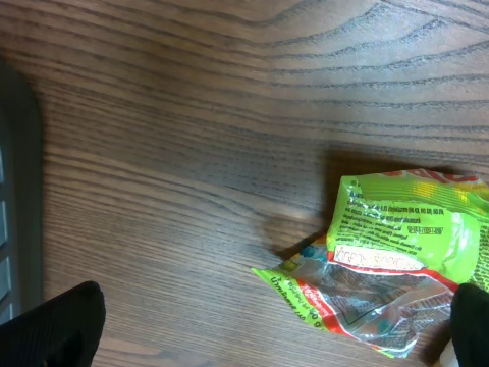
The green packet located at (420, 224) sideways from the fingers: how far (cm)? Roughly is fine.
7 right
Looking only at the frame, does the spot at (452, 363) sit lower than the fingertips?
yes
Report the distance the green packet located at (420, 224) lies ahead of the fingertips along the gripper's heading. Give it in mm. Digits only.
66
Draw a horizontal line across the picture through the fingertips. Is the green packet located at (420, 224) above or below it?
above
